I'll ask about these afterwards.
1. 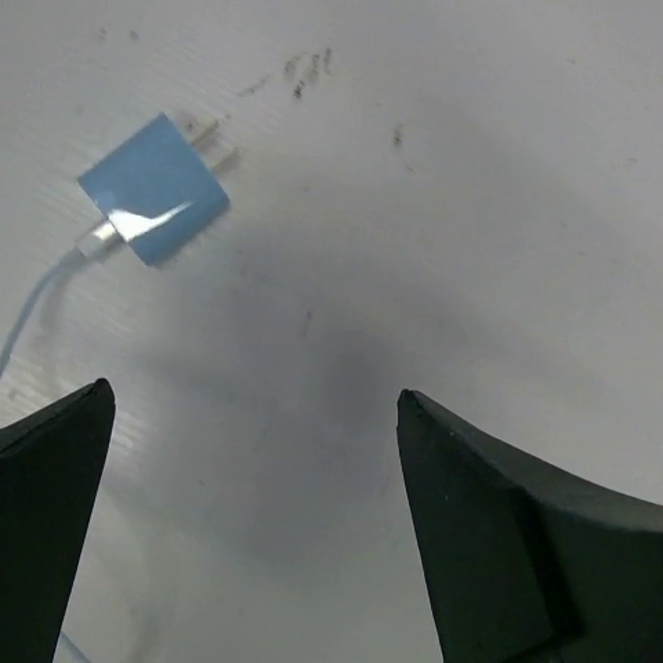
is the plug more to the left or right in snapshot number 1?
Left
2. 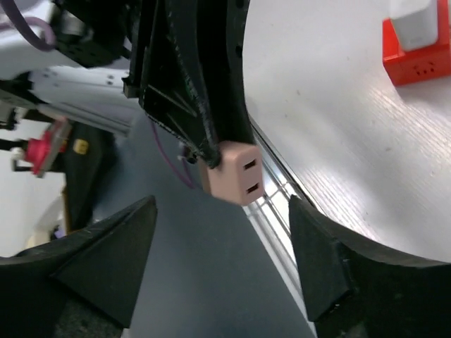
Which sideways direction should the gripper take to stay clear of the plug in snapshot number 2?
Left
